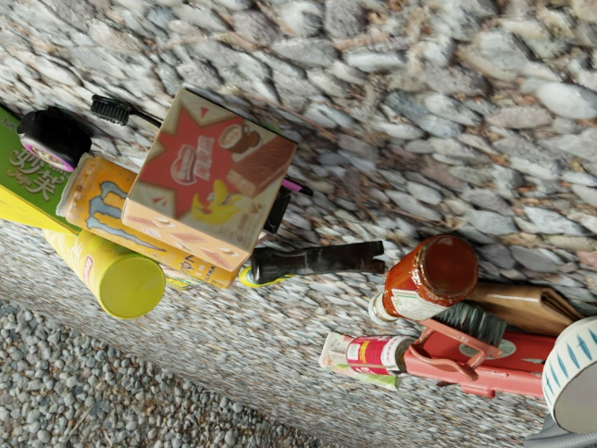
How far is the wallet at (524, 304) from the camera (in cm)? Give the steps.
Edges: (466, 299), (583, 317)
True size across the line of sight ≈ 11.0 cm
Size in pixels = √((583 − 466)² + (317 − 299)²) = 118 px
Focal length ≈ 850 px
Distance = focal length × true size / size in pixels = 850 × 11.0 / 118 = 79.2 cm
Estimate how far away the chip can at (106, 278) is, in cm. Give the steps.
Edges: (43, 231), (161, 298)
True size across the line of sight ≈ 15.1 cm
Size in pixels = √((161 − 43)² + (298 − 231)²) = 136 px
Distance = focal length × true size / size in pixels = 850 × 15.1 / 136 = 94.4 cm
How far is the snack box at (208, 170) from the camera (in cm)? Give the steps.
Edges: (240, 115), (177, 249)
True size across the line of sight ≈ 11.0 cm
Size in pixels = √((240 − 177)² + (249 − 115)²) = 148 px
Distance = focal length × true size / size in pixels = 850 × 11.0 / 148 = 63.2 cm
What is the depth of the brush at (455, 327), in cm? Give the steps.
Edges: (419, 322), (501, 353)
True size across the line of sight ≈ 8.4 cm
Size in pixels = √((501 − 419)² + (353 − 322)²) = 88 px
Distance = focal length × true size / size in pixels = 850 × 8.4 / 88 = 81.1 cm
